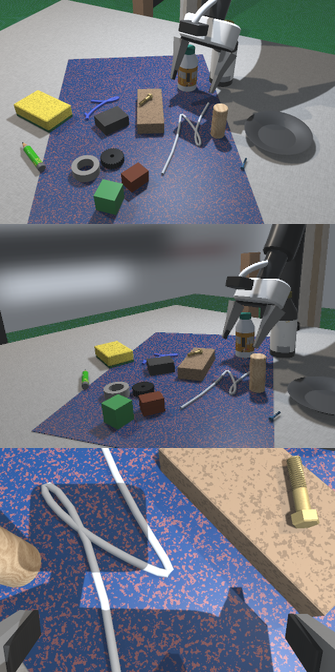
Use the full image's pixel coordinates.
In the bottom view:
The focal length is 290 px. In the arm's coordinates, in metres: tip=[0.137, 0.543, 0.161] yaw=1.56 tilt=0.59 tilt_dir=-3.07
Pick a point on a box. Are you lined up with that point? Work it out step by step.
Box: pixel (262, 508)
Spot straight below the gripper: (168, 626)
Gap right in the picture: about 0.054 m
Gap up in the picture: about 0.065 m
Picture right, in the arm's axes = (cos(yaw), sin(yaw)) = (cos(1.56), sin(1.56)) = (0.011, 1.000)
Picture up, in the arm's axes = (-sin(yaw), cos(yaw)) = (-1.000, 0.011)
Move = gap right * picture right + gap up * picture up = 0.054 * (0.011, 1.000) + 0.065 * (-1.000, 0.011) = (-0.064, 0.055) m
Goal = tip + move = (0.137, 0.543) + (-0.064, 0.055) = (0.073, 0.598) m
Distance to move = sqrt((-0.064)^2 + 0.055^2) = 0.084 m
Lined up (within 0.02 m)? 0.084 >= 0.02, so no
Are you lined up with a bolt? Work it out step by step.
Bolt: pixel (300, 495)
Spot straight below the gripper: (168, 626)
Gap right in the picture: about 0.072 m
Gap up in the picture: about 0.068 m
Picture right, in the arm's axes = (cos(yaw), sin(yaw)) = (cos(1.56), sin(1.56)) = (0.011, 1.000)
Picture up, in the arm's axes = (-sin(yaw), cos(yaw)) = (-1.000, 0.011)
Move = gap right * picture right + gap up * picture up = 0.072 * (0.011, 1.000) + 0.068 * (-1.000, 0.011) = (-0.067, 0.073) m
Goal = tip + move = (0.137, 0.543) + (-0.067, 0.073) = (0.070, 0.616) m
Distance to move = sqrt((-0.067)^2 + 0.073^2) = 0.099 m
Lined up (within 0.02 m)? 0.099 >= 0.02, so no
